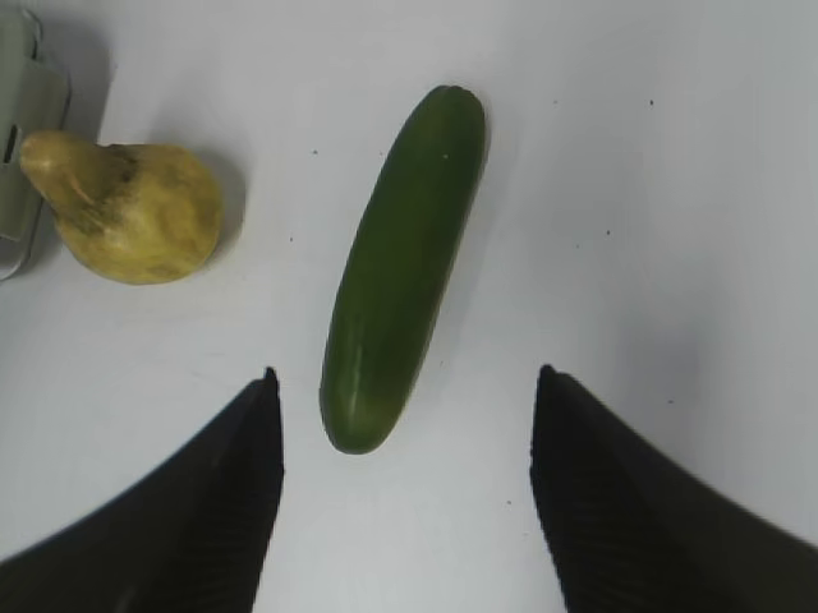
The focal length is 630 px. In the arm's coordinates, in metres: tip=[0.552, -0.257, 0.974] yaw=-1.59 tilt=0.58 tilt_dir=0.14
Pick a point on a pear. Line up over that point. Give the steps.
Pear: at (137, 207)
Going straight down, the gripper lands at: (439, 389)
Offset right in the picture ≈ -0.130 m
Offset up in the picture ≈ 0.082 m
Picture right, in the arm's axes = (cos(yaw), sin(yaw)) = (cos(-1.59), sin(-1.59)) = (-0.019, -1.000)
Picture up, in the arm's axes = (-sin(yaw), cos(yaw)) = (1.000, -0.019)
Move = offset right * picture right + offset up * picture up = -0.130 * (-0.019, -1.000) + 0.082 * (1.000, -0.019) = (0.084, 0.128) m
New position = tip + move = (0.552, -0.257) + (0.084, 0.128) = (0.636, -0.129) m
Length of the move = sqrt(0.084^2 + 0.128^2) = 0.153 m
Lined up already (within 0.02 m)? 0.153 >= 0.02, so no
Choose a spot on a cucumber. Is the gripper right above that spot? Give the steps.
Cucumber: at (404, 248)
Going straight down, the gripper lands at: (439, 389)
Offset right in the picture ≈ -0.013 m
Offset up in the picture ≈ 0.064 m
Picture right, in the arm's axes = (cos(yaw), sin(yaw)) = (cos(-1.59), sin(-1.59)) = (-0.019, -1.000)
Picture up, in the arm's axes = (-sin(yaw), cos(yaw)) = (1.000, -0.019)
Move = offset right * picture right + offset up * picture up = -0.013 * (-0.019, -1.000) + 0.064 * (1.000, -0.019) = (0.064, 0.012) m
New position = tip + move = (0.552, -0.257) + (0.064, 0.012) = (0.616, -0.245) m
Length of the move = sqrt(0.064^2 + 0.012^2) = 0.065 m
Lined up (within 0.02 m)? 0.065 >= 0.02, so no
